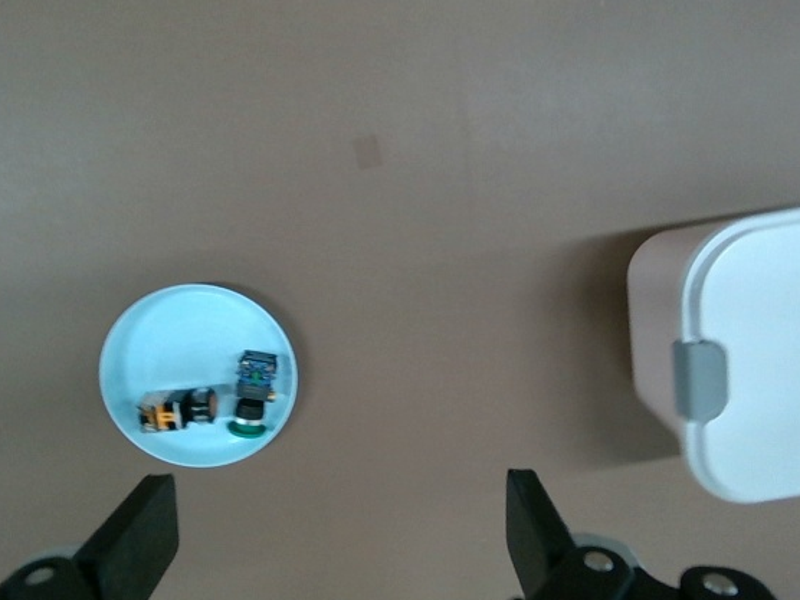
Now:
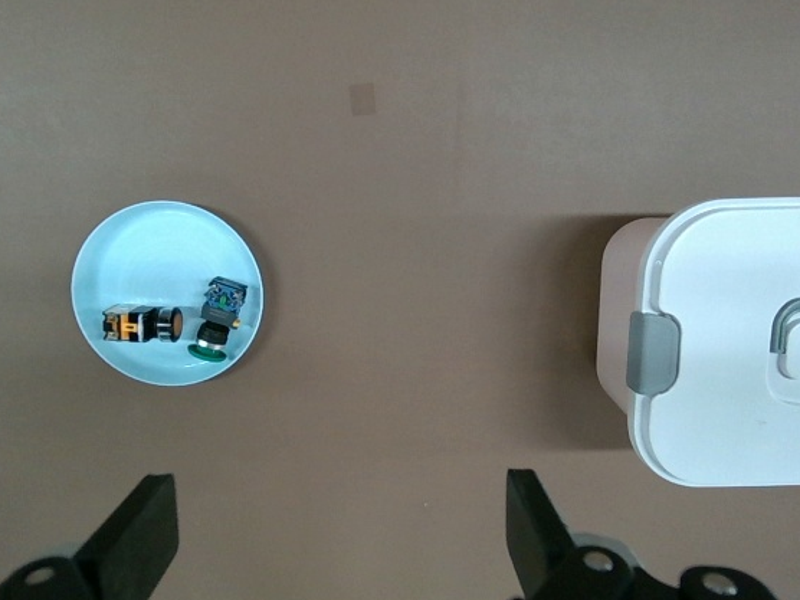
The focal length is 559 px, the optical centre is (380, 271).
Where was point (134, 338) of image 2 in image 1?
[172, 427]
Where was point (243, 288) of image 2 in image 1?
[273, 359]
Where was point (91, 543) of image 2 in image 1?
on the gripper
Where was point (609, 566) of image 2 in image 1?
on the gripper
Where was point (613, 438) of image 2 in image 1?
[658, 447]
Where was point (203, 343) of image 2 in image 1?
[242, 420]
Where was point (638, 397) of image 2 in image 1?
[690, 425]
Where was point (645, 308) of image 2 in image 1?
[686, 337]
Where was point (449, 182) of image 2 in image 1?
[465, 222]
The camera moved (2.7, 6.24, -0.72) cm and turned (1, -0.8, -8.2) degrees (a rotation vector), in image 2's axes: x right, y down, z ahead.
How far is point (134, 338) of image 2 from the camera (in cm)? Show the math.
Match in image 1: (172, 427)
Lens distortion: small
Without the rotation = (172, 427) rotated by (-1, 0.8, 8.2) degrees = (159, 406)
Shift in y = 406 - 338 = 68 px
Pixels from centre = 406 - 271 = 135 px
Depth = (focal length * move down - pixels from centre * move ahead) / shift = (559 * 6.24 - 135 * (-0.72)) / 68 = (3488.16 - (-97.2)) / 68 = 3585.36 / 68 = 52.7 cm
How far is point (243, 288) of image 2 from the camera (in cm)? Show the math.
Match in image 1: (273, 359)
Lens distortion: small
Without the rotation = (273, 359) rotated by (-1, 0.8, 8.2) degrees = (269, 353)
Shift in y = 353 - 288 = 65 px
Pixels from centre = 353 - 271 = 82 px
Depth = (focal length * move down - pixels from centre * move ahead) / shift = (559 * 6.24 - 82 * (-0.72)) / 65 = (3488.16 - (-59.04)) / 65 = 3547.2 / 65 = 54.6 cm
